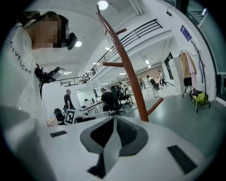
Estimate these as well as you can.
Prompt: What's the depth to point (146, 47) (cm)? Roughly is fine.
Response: 198 cm

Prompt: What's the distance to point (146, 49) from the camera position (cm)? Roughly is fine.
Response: 218 cm

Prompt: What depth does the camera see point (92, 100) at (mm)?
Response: 2428 mm

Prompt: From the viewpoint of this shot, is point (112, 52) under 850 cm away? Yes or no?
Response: Yes

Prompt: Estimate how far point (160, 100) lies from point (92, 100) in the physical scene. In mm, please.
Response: 2629 mm

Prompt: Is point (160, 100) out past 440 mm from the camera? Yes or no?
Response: No

